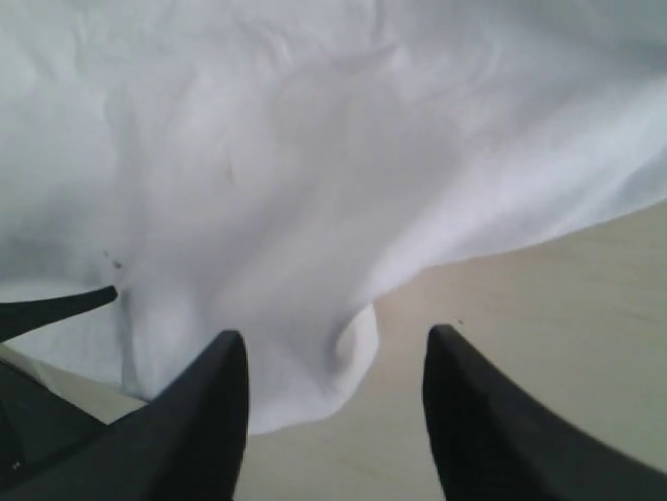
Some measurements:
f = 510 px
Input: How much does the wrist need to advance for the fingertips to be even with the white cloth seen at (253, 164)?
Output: 8.6 cm
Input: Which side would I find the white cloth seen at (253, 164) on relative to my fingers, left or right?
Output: left
